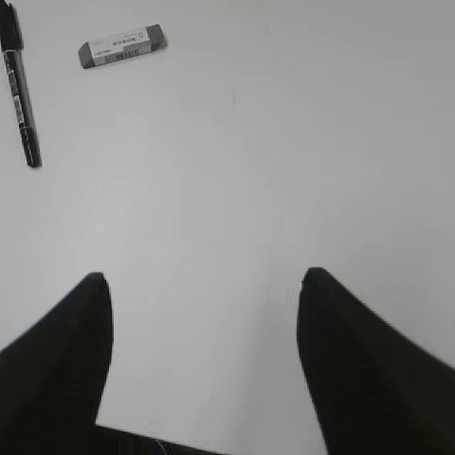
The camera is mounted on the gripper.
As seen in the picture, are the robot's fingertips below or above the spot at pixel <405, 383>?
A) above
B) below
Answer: A) above
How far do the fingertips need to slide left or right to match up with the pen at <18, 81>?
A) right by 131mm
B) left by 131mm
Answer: B) left by 131mm
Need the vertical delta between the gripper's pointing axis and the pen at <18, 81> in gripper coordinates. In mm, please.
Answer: up by 18mm
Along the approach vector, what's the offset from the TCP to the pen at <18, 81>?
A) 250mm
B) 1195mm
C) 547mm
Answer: A) 250mm
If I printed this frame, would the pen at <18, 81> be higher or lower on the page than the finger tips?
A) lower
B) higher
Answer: B) higher
